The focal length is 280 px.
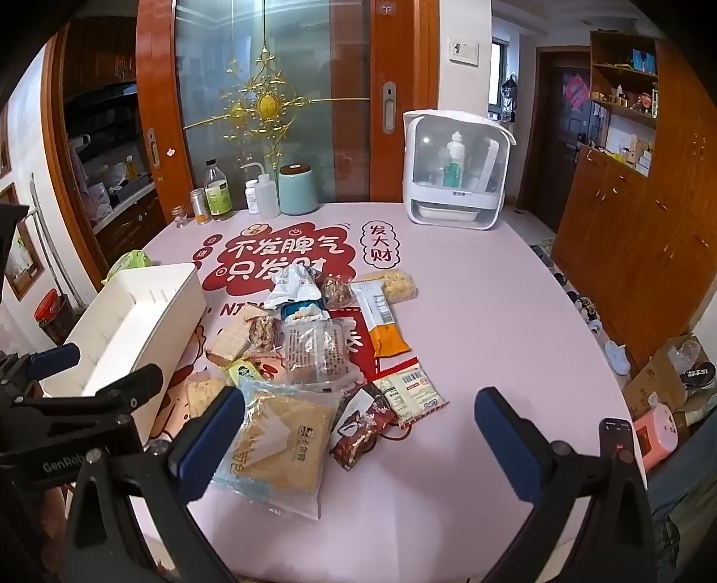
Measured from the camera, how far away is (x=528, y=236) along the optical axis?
223.2 centimetres

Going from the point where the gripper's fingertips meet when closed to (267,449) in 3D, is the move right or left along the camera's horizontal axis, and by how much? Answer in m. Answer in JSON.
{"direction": "left", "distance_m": 0.097}

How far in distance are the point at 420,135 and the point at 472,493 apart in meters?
0.670

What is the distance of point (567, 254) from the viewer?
169.1 centimetres

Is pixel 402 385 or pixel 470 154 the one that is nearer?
pixel 402 385

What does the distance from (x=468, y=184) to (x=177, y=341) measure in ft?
2.293

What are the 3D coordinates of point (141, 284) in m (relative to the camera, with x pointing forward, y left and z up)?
(0.432, 0.451, 0.050)

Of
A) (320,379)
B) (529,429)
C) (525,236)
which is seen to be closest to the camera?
(529,429)

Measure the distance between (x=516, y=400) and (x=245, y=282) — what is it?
1.671ft

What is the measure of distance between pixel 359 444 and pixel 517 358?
0.270 m

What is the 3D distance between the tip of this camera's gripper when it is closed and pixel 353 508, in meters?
0.197

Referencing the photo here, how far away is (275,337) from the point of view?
0.381 metres

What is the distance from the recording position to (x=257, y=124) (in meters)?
0.643

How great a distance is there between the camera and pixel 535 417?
0.953ft

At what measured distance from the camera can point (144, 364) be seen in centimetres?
27.1

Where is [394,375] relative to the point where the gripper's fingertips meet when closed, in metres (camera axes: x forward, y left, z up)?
(0.212, -0.043, -0.049)

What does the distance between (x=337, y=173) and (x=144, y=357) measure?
73.6cm

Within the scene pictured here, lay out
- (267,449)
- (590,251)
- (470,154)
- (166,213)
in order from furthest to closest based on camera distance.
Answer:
(590,251), (166,213), (470,154), (267,449)

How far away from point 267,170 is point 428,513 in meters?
0.909

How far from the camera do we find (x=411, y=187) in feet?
1.984

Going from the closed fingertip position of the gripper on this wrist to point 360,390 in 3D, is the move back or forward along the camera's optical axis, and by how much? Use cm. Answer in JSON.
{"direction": "forward", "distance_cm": 18.0}

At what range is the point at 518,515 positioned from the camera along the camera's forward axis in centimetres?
20.1

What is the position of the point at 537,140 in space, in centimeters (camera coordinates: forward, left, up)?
(217.0, -200.5, 189.8)

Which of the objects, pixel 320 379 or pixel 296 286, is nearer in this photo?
pixel 320 379

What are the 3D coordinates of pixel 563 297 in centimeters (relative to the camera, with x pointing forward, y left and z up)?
(46.7, -43.3, 2.5)

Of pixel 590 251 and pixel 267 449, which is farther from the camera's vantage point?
pixel 590 251

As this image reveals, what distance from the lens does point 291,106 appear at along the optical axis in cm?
61.9
